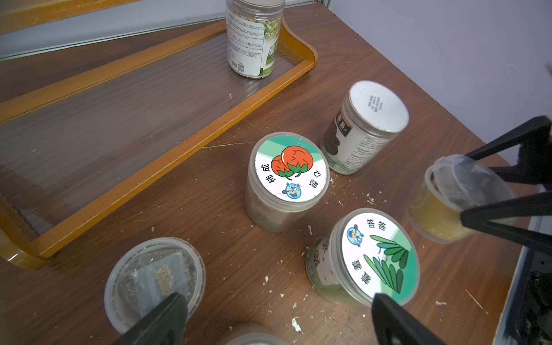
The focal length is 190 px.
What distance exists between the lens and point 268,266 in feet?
0.765

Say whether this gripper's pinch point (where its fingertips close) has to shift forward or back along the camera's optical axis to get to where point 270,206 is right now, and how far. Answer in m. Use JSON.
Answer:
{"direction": "forward", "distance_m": 0.097}

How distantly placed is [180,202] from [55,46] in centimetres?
32.2

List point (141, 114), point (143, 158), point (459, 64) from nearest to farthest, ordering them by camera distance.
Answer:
1. point (143, 158)
2. point (141, 114)
3. point (459, 64)

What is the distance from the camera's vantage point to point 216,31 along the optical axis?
384 mm

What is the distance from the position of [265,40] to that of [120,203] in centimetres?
28.4

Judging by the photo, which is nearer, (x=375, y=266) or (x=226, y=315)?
(x=375, y=266)

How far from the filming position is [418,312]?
251 millimetres

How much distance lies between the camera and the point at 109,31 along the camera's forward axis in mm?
333

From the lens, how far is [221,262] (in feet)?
0.734

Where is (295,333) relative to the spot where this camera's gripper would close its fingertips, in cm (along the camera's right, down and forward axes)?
(2.1, 10.2, 11.6)

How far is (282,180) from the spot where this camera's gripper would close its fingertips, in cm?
10.6

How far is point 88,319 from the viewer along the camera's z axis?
18.0 cm

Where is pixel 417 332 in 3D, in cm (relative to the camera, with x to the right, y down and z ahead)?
(4.9, 4.8, 6.7)

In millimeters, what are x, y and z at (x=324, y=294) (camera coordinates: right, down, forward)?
(55, 117, 220)

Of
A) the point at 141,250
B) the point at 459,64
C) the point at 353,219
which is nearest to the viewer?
the point at 141,250

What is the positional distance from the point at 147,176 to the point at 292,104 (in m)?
0.257

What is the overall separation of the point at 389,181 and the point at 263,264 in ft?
0.819

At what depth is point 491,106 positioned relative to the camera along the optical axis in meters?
0.444

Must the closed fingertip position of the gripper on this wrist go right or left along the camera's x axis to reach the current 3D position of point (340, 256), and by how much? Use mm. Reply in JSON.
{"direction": "right", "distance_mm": 57}

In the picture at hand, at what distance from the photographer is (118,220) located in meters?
0.219

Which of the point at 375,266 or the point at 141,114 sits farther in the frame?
the point at 141,114

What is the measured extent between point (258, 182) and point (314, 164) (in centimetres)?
6.3

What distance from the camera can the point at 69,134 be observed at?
24.6cm

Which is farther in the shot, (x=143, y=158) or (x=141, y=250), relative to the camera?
(x=143, y=158)

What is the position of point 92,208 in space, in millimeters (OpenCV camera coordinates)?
(-191, 24, 200)

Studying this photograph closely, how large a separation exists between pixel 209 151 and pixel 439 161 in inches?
11.16
